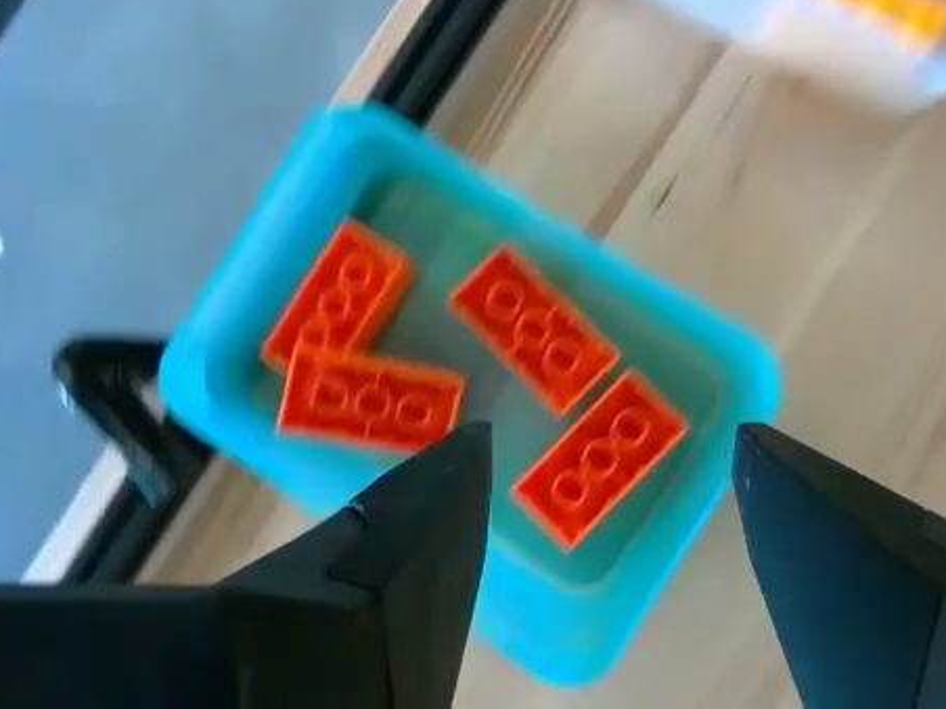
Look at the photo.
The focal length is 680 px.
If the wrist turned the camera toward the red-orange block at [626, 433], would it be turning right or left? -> right
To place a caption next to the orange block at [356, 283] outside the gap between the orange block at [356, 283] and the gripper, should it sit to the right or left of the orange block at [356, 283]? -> left
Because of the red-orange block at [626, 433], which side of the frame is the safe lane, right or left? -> left
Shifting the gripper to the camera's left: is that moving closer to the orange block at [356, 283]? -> yes
